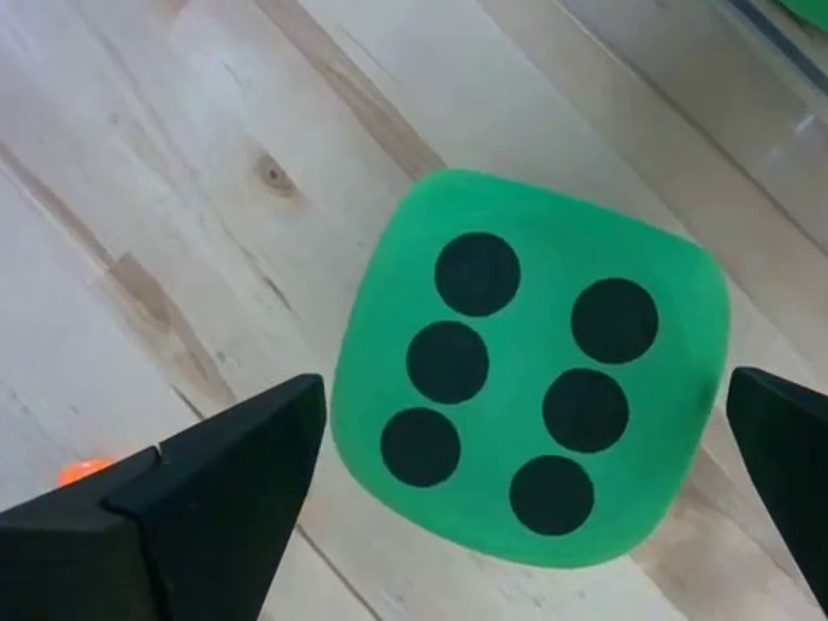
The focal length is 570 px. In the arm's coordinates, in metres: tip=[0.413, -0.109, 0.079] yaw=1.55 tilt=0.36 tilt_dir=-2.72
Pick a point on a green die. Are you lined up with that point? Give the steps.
Green die: pixel (525, 373)
Spot straight below the gripper: (540, 401)
Error right in the picture ≈ -0.003 m
Error up in the picture ≈ 0.006 m
Picture right, in the arm's axes = (cos(yaw), sin(yaw)) = (cos(1.55), sin(1.55)) = (0.021, 1.000)
Picture up, in the arm's axes = (-sin(yaw), cos(yaw)) = (-1.000, 0.021)
Move = error right × picture right + error up × picture up = -0.003 × (0.021, 1.000) + 0.006 × (-1.000, 0.021) = (-0.006, -0.003) m
New position = tip + move = (0.413, -0.109) + (-0.006, -0.003) = (0.407, -0.112) m
Length of the move = √((-0.006)² + (-0.003)²) = 0.007 m
Lined up (within 0.02 m)? 0.007 < 0.02, so yes
